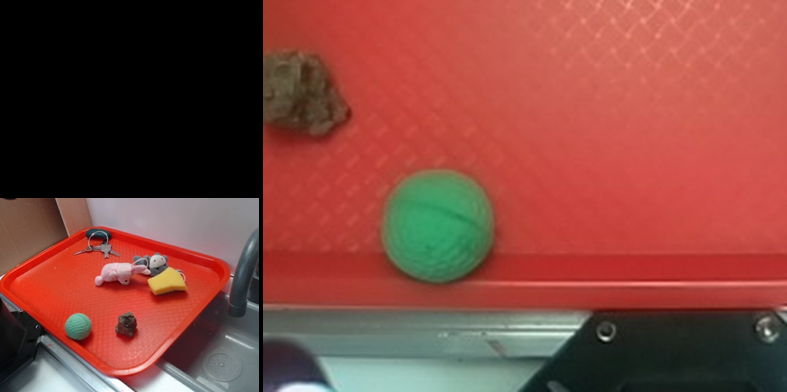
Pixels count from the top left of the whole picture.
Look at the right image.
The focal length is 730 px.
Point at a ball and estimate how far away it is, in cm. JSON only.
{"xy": [440, 225], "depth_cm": 24.5}
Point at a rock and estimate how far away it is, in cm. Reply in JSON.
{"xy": [292, 93], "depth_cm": 24.5}
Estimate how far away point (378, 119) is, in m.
0.277
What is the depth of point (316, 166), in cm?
27.5
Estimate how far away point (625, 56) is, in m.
0.278
